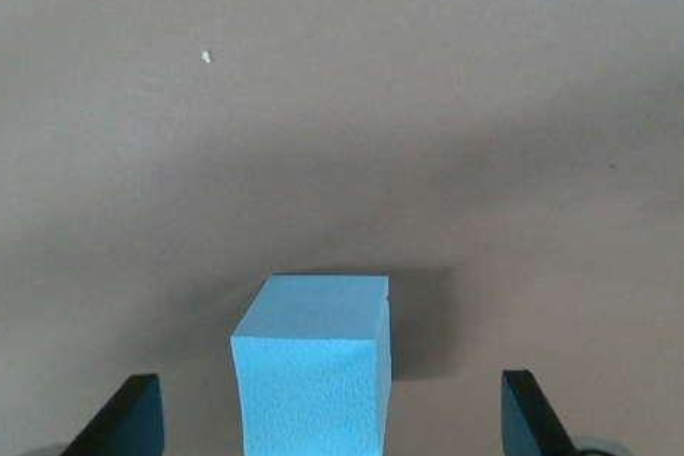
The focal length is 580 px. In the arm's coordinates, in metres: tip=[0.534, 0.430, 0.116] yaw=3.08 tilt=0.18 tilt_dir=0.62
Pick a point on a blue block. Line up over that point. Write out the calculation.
Blue block: at (312, 338)
Spot straight below the gripper: (380, 243)
Gap right in the picture ≈ -0.018 m
Gap up in the picture ≈ -0.016 m
Picture right, in the arm's axes = (cos(yaw), sin(yaw)) = (cos(3.08), sin(3.08)) = (-0.998, 0.062)
Picture up, in the arm's axes = (-sin(yaw), cos(yaw)) = (-0.062, -0.998)
Move = gap right × picture right + gap up × picture up = -0.018 × (-0.998, 0.062) + (-0.016) × (-0.062, -0.998) = (0.019, 0.015) m
New position = tip + move = (0.534, 0.430) + (0.019, 0.015) = (0.553, 0.445) m
Distance to move = √(0.019² + 0.015²) = 0.024 m
Lined up already (within 0.02 m)? 0.024 ≥ 0.02, so no
